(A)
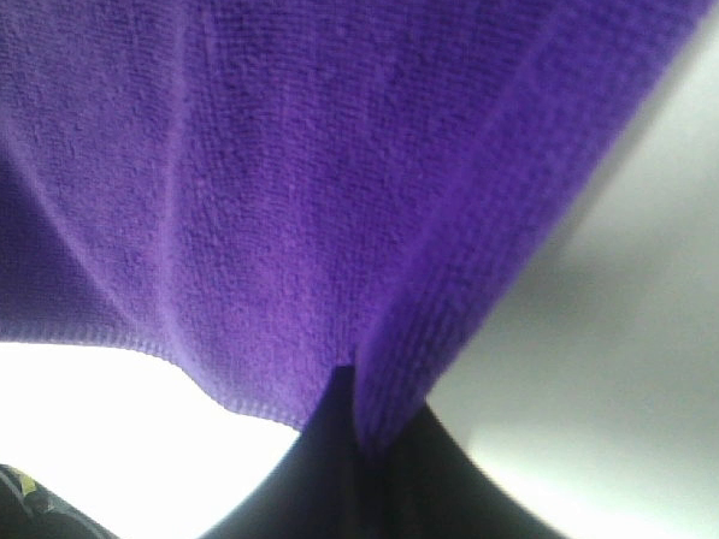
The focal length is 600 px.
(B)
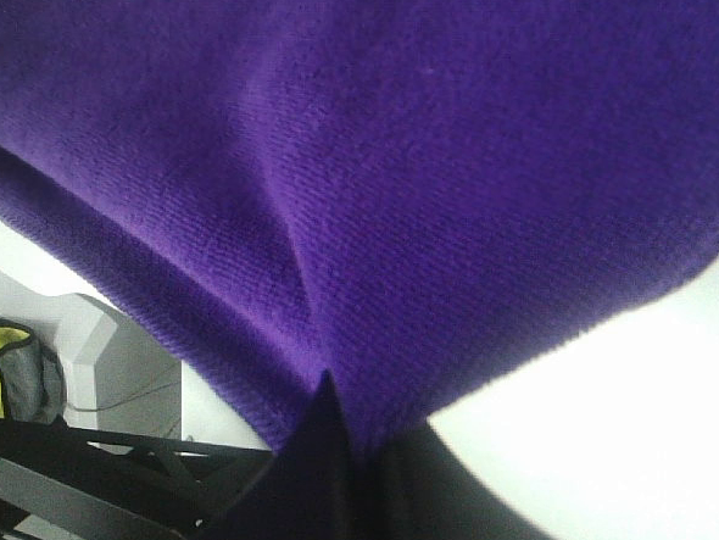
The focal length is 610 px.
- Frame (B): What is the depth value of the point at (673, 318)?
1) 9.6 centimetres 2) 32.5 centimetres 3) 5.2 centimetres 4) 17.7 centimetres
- 4)
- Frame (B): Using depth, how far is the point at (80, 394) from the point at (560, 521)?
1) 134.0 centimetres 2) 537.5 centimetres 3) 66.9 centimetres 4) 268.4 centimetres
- 1)
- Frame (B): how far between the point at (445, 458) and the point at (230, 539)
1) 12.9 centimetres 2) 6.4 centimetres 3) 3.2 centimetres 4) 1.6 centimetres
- 3)
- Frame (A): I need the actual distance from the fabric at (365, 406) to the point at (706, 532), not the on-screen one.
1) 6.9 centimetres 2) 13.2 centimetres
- 1)
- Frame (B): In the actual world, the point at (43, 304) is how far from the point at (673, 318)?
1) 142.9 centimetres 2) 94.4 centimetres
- 1)
